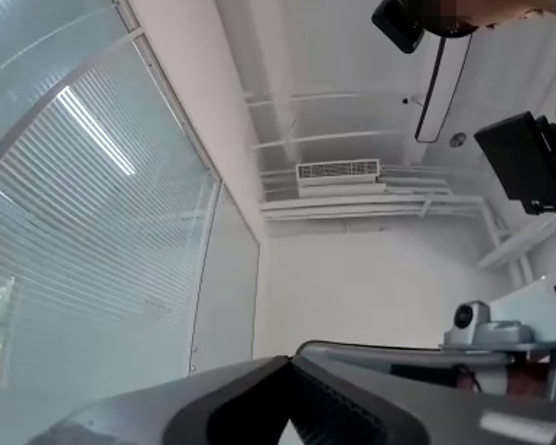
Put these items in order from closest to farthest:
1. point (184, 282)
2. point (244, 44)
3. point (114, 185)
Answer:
1. point (114, 185)
2. point (184, 282)
3. point (244, 44)

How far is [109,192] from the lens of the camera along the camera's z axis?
0.684 m

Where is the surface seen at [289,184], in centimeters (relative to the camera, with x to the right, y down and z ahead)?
(14.6, -49.1, 276.4)

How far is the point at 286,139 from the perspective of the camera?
2.373m

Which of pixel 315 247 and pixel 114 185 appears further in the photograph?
pixel 315 247

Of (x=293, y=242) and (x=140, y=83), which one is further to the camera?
(x=293, y=242)

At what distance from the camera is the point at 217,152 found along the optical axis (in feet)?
5.071

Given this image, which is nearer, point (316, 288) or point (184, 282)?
point (184, 282)

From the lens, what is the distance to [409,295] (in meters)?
2.203

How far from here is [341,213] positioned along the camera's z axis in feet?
8.073

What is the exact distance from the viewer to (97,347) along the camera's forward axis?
55.1cm

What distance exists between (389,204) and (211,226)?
2.045 m

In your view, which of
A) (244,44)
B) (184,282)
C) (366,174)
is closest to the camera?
(184,282)

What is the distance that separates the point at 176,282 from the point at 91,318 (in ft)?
1.735

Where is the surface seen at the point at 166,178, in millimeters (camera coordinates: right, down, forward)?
(-561, -229, 1035)

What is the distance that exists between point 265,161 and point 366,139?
1.212 metres

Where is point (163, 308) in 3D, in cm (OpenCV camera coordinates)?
(-56.7, 41.7, 95.7)

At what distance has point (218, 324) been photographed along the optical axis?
1481 millimetres

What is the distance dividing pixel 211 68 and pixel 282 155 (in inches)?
51.15

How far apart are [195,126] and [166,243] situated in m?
0.747

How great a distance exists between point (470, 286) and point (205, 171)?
125.50 inches

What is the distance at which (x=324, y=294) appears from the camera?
7.657 ft

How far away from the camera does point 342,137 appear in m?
2.325
